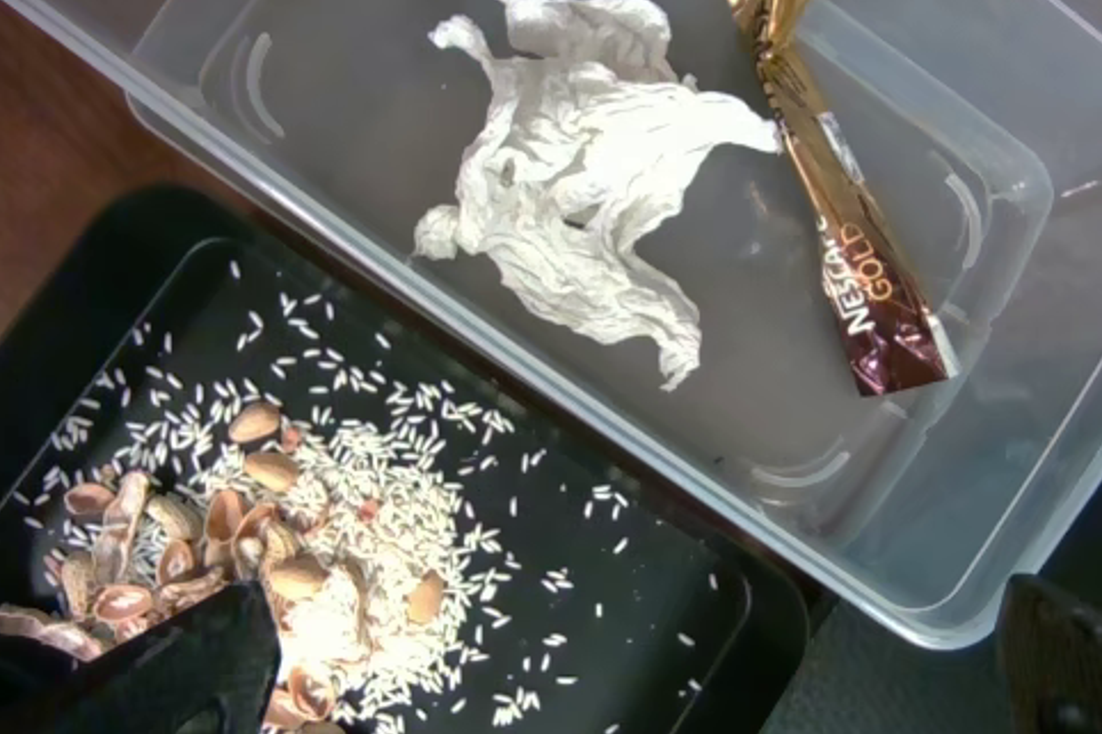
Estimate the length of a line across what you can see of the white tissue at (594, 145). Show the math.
Physical span ≈ 11.3 cm
Edges: (514, 292), (664, 17)
Span in the image = √((664 - 514)² + (292 - 17)²) = 313 px
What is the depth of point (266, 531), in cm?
26.1
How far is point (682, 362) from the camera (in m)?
0.273
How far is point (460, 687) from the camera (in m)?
0.271
